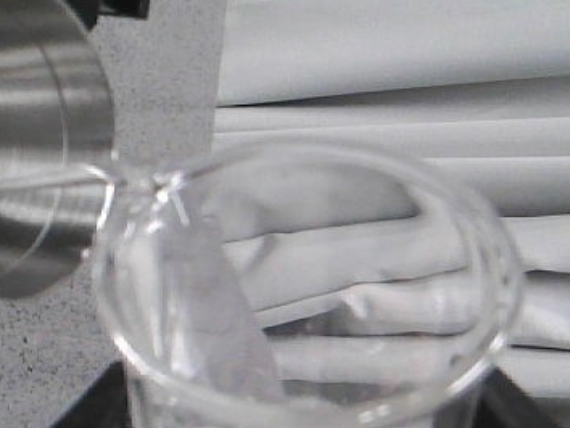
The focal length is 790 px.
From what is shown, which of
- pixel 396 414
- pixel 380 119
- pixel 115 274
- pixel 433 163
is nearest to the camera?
pixel 396 414

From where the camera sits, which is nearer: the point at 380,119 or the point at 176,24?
the point at 176,24

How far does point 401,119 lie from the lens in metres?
0.620

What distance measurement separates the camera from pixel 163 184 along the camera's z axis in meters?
0.129

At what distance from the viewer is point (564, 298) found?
20.82 inches

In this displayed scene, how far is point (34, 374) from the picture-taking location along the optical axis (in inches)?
16.38

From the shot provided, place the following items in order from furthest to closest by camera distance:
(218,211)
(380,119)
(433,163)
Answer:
(380,119)
(433,163)
(218,211)

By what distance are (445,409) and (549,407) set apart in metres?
0.479

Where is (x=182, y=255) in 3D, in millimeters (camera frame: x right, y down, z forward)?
(-15, 6, 117)

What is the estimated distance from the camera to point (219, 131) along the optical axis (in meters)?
0.649

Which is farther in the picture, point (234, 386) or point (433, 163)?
point (433, 163)

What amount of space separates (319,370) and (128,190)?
4.2cm

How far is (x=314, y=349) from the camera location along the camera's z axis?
129 mm

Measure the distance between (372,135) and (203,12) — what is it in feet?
0.549

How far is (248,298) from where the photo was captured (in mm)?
128

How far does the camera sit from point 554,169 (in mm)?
542

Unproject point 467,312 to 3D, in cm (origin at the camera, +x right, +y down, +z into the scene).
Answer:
(6.0, 3.2, 25.6)

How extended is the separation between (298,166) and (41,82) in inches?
1.71

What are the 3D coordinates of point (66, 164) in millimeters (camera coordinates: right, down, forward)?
(-36, -8, 130)

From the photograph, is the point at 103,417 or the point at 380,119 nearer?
the point at 103,417

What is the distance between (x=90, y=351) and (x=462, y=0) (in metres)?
0.379

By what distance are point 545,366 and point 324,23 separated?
318mm

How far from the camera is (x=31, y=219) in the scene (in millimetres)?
126
